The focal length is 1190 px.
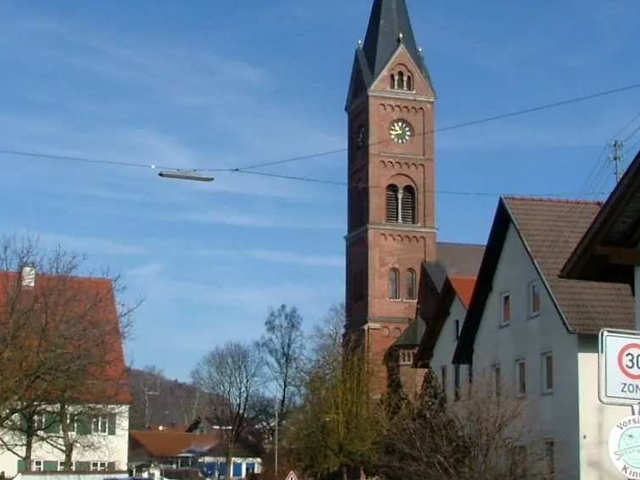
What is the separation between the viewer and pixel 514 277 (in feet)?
123

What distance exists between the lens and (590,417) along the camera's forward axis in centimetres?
3292

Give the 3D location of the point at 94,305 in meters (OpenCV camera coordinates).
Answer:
(-8.21, 2.38, 42.95)

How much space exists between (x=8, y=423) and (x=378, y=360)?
13335 millimetres

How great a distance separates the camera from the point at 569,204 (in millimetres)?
37283

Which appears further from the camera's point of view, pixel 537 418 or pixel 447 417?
pixel 537 418

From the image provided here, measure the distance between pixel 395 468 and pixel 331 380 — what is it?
10.4m

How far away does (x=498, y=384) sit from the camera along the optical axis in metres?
36.3

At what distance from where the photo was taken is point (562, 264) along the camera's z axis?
35.2m

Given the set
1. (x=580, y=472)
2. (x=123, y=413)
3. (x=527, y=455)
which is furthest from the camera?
(x=123, y=413)

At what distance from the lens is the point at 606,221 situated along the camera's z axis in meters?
24.1

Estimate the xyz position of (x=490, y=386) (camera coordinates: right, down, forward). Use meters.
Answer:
(3.35, 2.88, 23.51)

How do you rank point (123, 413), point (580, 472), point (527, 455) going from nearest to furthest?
point (527, 455) < point (580, 472) < point (123, 413)

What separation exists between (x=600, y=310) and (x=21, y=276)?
21258 mm

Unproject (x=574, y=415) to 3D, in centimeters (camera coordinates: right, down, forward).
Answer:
(700, 483, 3306)

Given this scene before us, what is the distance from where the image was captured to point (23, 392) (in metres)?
39.6

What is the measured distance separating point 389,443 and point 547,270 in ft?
29.8

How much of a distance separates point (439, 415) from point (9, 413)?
2144cm

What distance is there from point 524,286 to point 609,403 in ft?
86.8

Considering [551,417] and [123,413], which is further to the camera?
[123,413]

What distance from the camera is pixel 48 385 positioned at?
4068 cm

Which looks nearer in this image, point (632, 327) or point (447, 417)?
point (447, 417)

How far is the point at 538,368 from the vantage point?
3571 cm
